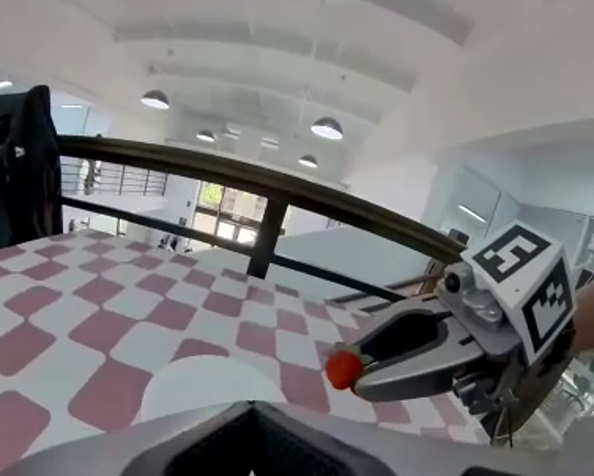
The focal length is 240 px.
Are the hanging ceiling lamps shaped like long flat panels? No, the hanging lamps are dome-shaped.
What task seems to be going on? A gripper seems to be moving a small red object, possibly to the white plate.
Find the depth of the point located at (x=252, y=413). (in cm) 8.5 cm
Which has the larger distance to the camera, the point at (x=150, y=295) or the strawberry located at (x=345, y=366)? The point at (x=150, y=295)
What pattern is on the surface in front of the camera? A pink and white checkered pattern.
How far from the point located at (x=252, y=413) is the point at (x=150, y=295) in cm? 34.7 cm
